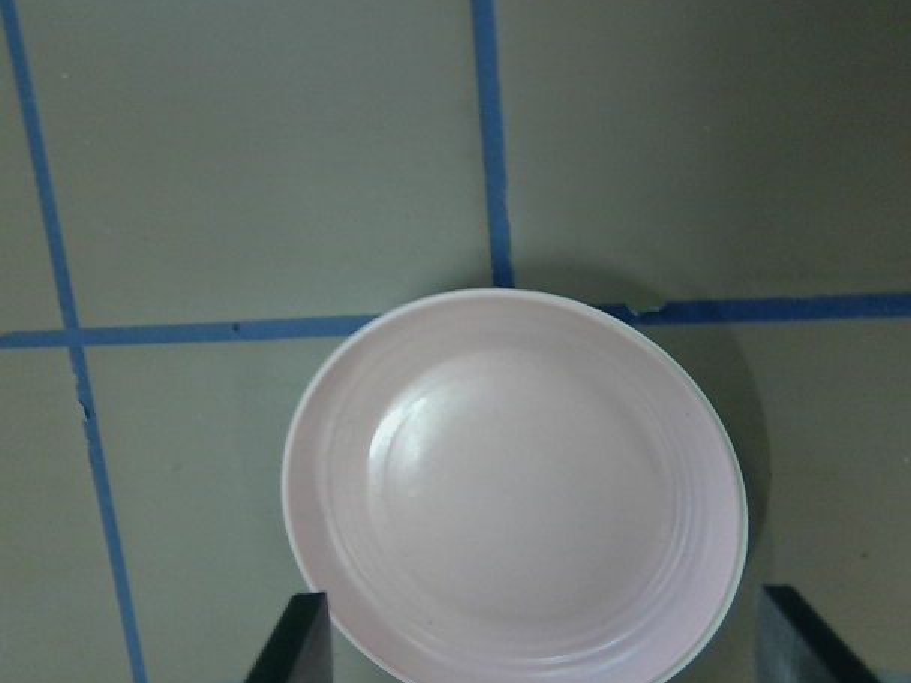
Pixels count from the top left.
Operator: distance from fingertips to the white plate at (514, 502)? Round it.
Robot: Something like 17 centimetres.
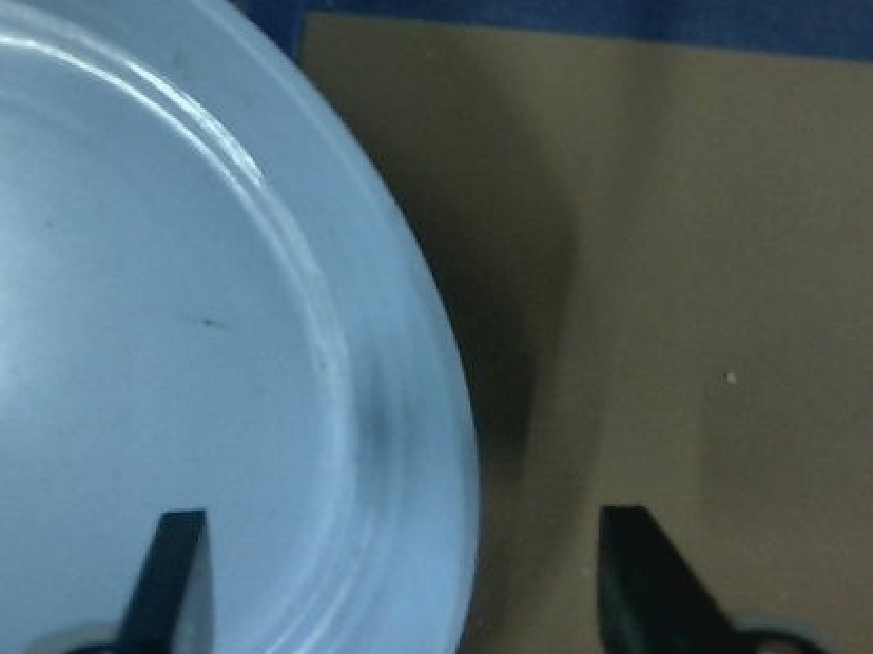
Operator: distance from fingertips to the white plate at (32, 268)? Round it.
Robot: Something like 8 centimetres.
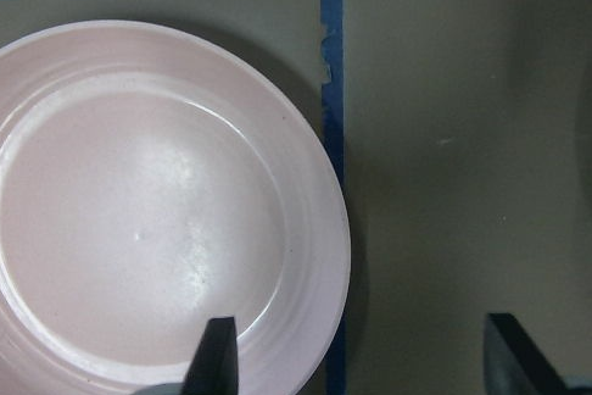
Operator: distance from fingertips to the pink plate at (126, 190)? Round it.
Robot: Something like 15 centimetres.
